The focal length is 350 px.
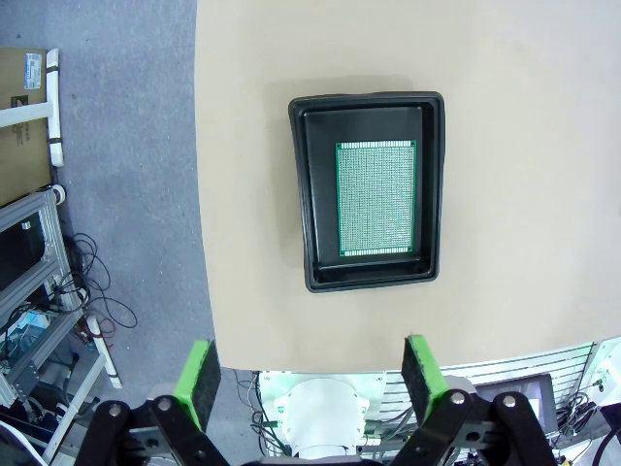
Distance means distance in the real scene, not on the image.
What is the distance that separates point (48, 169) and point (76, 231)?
0.312 metres

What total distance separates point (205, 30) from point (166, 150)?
102.3 cm

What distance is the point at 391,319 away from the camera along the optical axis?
410 millimetres

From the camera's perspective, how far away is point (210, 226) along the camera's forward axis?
362 mm

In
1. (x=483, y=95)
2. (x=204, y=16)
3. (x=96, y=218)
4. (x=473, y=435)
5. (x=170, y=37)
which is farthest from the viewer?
(x=96, y=218)

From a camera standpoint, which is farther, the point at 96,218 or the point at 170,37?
the point at 96,218

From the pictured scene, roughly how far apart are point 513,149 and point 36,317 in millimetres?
2009

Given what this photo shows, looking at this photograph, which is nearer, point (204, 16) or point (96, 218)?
point (204, 16)

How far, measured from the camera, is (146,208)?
4.226 feet

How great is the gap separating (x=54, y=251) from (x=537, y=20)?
1.601 metres

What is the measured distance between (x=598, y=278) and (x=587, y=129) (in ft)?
0.750

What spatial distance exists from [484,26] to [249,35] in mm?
235

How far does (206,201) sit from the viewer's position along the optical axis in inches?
13.83

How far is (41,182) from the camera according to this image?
1.135 metres

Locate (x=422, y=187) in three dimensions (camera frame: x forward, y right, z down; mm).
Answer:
(337, 112, -49)

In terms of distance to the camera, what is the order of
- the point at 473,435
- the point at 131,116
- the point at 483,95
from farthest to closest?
the point at 131,116 > the point at 483,95 > the point at 473,435

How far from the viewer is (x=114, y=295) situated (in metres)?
1.456

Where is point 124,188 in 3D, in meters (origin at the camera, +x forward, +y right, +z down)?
(1.254, -0.745, -0.193)

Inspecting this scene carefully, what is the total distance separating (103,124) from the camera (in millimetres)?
1146

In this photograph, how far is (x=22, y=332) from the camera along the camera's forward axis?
52.12 inches

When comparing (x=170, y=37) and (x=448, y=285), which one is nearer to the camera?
(x=448, y=285)

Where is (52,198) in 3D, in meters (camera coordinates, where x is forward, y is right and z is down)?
(1.127, -1.036, -0.155)

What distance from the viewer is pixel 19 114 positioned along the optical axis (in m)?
0.883
